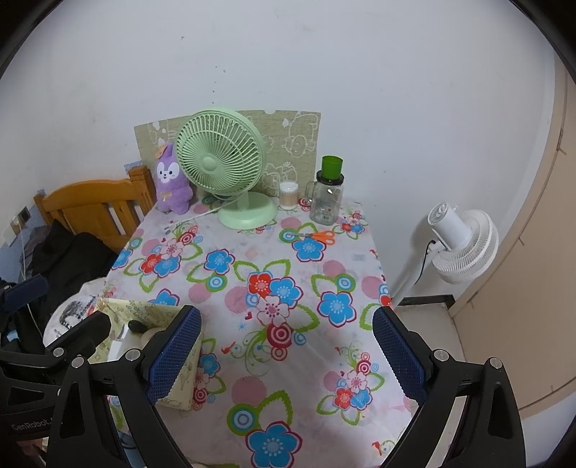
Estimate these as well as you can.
What depth does the camera see the spot at column 194, row 286 at?
approx. 45.3 cm
Check whether the box at column 144, row 313 lies at a greater depth than the spot at column 282, row 258. Answer yes or no.
no
Camera distance of the spot at column 334, row 63?
approx. 42.1 cm
Tell me the distance from the camera to the spot at column 297, row 288.
approx. 46.1 cm
Need the closer of the spot at column 189, row 190 and the spot at column 381, row 405 to the camera.
the spot at column 381, row 405
What depth does the camera see the spot at column 325, row 377 at?
approx. 32.5 cm
distance the spot at column 334, row 63 and the box at column 144, row 313
approx. 70.9 cm
How far would I have to move to get from the spot at column 297, row 288 to the spot at column 325, row 377 in a straight line?
approx. 19.5 cm
